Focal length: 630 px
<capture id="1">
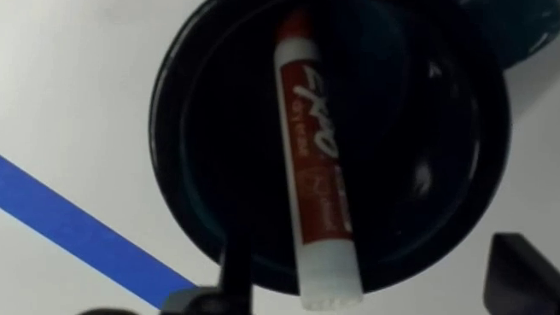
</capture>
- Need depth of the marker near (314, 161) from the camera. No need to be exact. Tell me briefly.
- Estimated at 8 inches.
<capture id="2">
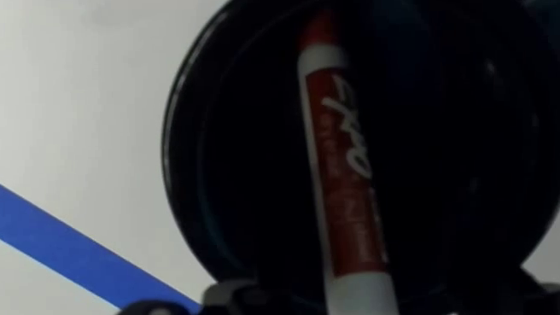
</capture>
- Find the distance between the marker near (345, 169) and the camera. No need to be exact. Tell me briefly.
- Close to 7 inches.
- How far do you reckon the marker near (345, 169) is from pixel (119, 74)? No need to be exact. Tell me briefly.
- Around 4 inches.
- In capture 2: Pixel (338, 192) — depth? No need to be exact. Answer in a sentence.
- Its depth is about 7 inches.
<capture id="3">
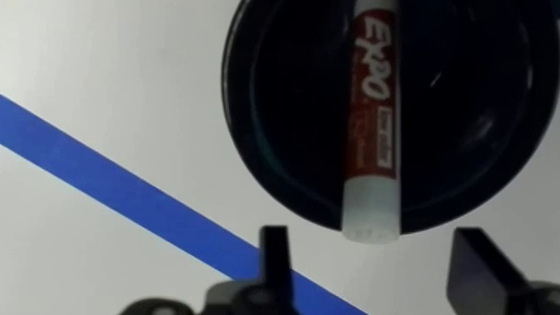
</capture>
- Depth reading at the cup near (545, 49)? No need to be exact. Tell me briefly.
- Maybe 7 inches.
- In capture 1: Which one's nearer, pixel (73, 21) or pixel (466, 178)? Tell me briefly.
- Should be pixel (466, 178).
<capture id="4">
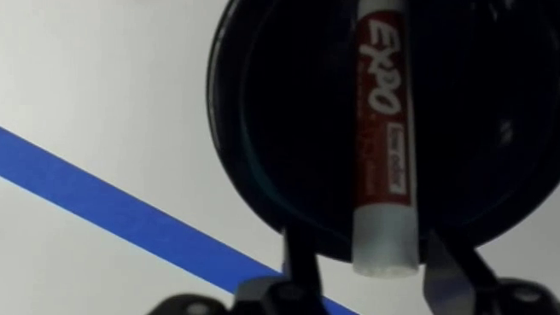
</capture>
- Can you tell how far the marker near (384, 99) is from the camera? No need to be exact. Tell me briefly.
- Maybe 7 inches.
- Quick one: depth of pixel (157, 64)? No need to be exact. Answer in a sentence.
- It's 10 inches away.
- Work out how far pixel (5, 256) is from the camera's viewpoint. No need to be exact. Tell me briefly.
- 12 inches.
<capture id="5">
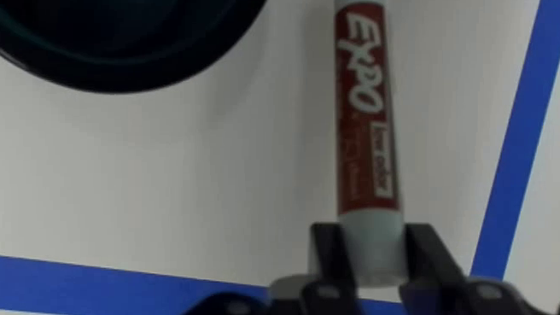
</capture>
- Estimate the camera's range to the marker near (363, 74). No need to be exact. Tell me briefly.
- Roughly 7 inches from the viewpoint.
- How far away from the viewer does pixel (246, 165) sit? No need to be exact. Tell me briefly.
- Looks like 11 inches.
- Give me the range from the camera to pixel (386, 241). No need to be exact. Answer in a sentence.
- Pixel (386, 241) sits about 6 inches away.
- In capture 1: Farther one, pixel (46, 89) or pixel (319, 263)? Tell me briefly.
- pixel (46, 89)
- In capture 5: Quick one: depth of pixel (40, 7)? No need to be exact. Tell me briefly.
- Depth: 9 inches.
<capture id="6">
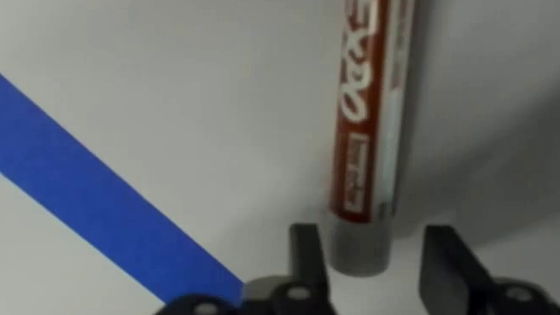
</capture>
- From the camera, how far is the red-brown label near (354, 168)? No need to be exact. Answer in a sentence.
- It's 6 inches away.
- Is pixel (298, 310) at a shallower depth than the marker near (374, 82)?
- yes
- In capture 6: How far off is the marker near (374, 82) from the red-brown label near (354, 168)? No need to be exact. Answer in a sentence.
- My estimate is 1 inch.
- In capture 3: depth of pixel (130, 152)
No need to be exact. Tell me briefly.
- Roughly 12 inches.
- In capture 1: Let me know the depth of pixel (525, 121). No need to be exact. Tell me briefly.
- Maybe 11 inches.
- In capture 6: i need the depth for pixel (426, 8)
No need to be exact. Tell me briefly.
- 6 inches from the camera.
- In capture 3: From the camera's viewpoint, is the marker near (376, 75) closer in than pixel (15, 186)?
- yes
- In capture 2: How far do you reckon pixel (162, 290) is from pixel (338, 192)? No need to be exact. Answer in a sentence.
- It comes to 5 inches.
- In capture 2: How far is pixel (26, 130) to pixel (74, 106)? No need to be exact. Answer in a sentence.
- I get 1 inch.
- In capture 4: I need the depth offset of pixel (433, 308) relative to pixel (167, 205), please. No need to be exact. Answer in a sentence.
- I'd say -5 inches.
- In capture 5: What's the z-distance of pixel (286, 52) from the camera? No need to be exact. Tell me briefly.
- 11 inches.
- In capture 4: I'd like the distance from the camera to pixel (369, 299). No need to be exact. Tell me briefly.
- Approximately 12 inches.
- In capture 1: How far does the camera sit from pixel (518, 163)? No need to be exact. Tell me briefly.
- Approximately 11 inches.
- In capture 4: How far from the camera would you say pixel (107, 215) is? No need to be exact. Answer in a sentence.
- I'd say 11 inches.
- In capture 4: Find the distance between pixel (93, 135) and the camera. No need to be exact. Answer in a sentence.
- The camera is 11 inches from pixel (93, 135).
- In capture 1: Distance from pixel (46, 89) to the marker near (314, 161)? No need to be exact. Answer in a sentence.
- The distance is about 5 inches.
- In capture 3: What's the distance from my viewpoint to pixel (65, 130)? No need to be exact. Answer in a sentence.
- I'd estimate 12 inches.
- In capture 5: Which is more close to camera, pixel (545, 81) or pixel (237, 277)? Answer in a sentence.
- Pixel (237, 277) is the nearer one.
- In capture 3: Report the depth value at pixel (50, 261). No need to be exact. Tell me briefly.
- Looks like 13 inches.
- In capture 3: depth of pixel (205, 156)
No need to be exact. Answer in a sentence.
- The depth is 12 inches.
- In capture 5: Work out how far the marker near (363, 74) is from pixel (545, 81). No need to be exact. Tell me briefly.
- Somewhere around 8 inches.
